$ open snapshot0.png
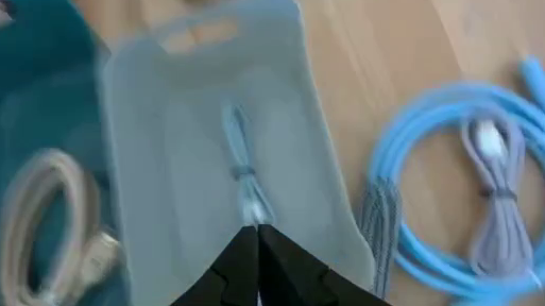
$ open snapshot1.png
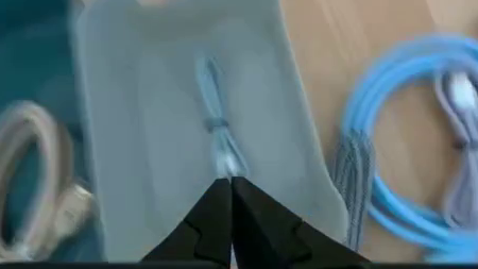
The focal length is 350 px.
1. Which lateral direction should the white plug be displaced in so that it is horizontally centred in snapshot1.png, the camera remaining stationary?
Left.
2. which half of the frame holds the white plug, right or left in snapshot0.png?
Right.
